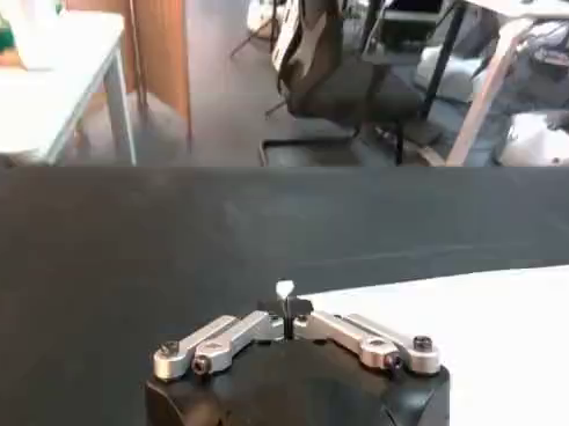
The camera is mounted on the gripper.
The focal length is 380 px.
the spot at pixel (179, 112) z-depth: 2122 mm
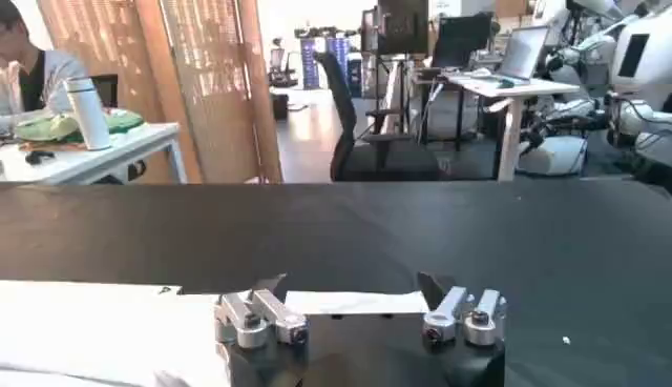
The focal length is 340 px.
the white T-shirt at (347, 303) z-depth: 345 mm
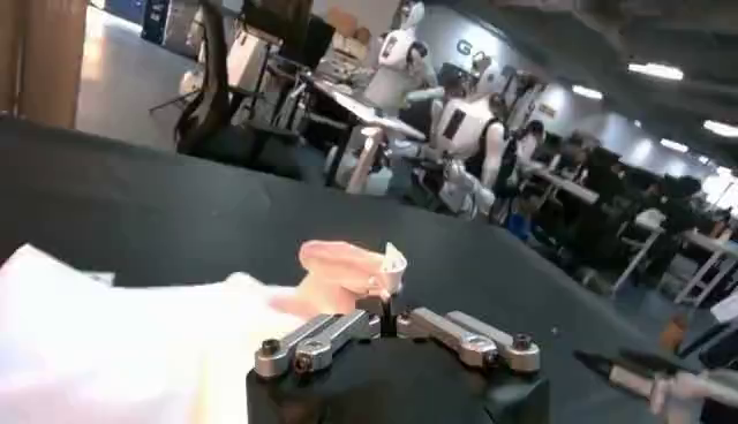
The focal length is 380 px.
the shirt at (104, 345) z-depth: 238 mm
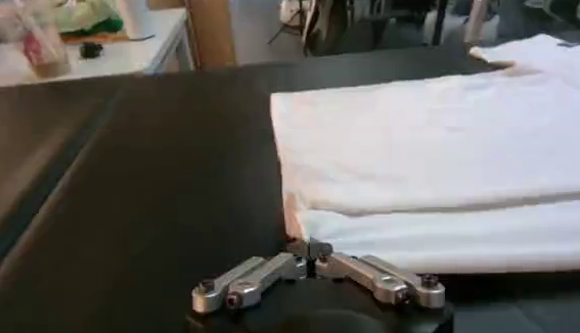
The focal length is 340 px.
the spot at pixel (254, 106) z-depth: 482 mm
